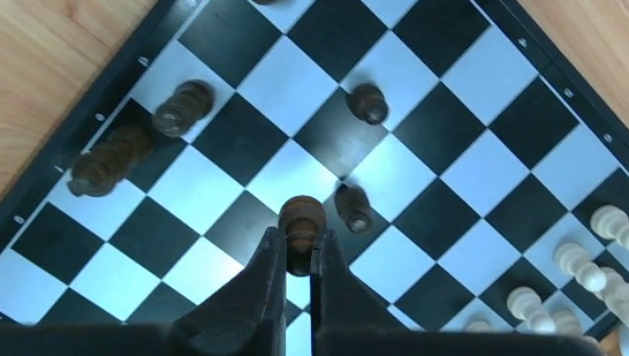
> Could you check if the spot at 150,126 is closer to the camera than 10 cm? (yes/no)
no
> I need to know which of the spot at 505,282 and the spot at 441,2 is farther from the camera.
the spot at 505,282
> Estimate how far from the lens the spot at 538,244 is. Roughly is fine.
25 cm
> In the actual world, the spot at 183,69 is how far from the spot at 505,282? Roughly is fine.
19 cm
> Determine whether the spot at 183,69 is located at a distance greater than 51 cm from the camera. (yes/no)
no
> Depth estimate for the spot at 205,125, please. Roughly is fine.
22 cm
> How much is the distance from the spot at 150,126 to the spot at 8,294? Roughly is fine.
11 cm
